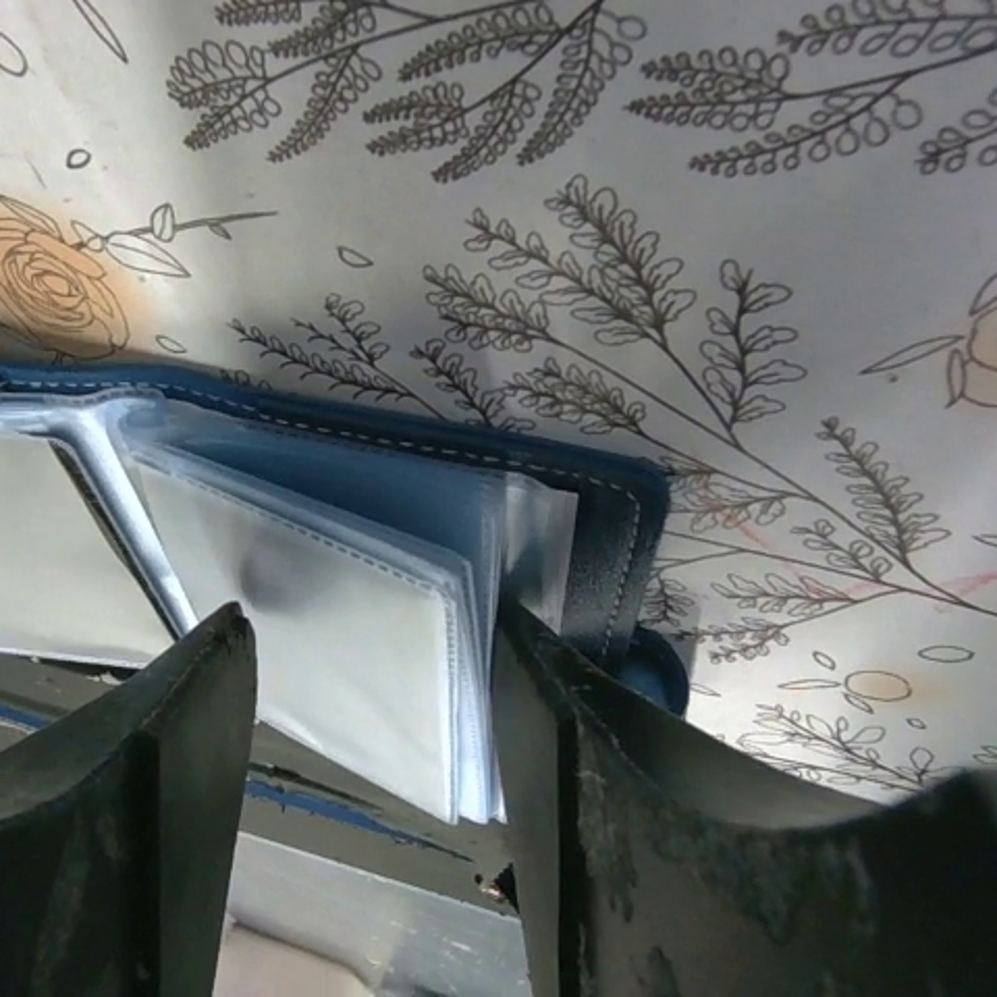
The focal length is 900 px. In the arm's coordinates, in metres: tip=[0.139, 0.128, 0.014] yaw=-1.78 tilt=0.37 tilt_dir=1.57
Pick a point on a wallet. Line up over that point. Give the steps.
Wallet: pixel (100, 499)
Where the gripper would land: (371, 619)
Error right in the image: about -0.049 m
Error up in the image: about 0.010 m
Image right, in the arm's axes = (cos(yaw), sin(yaw)) = (cos(-1.78), sin(-1.78)) = (-0.208, -0.978)
Image up, in the arm's axes = (-sin(yaw), cos(yaw)) = (0.978, -0.208)
Move = error right * image right + error up * image up = -0.049 * (-0.208, -0.978) + 0.010 * (0.978, -0.208) = (0.020, 0.046) m
New position = tip + move = (0.139, 0.128) + (0.020, 0.046) = (0.159, 0.174) m
Distance to move = sqrt(0.020^2 + 0.046^2) = 0.050 m
Lined up to begin with (within 0.02 m)? 0.050 >= 0.02, so no
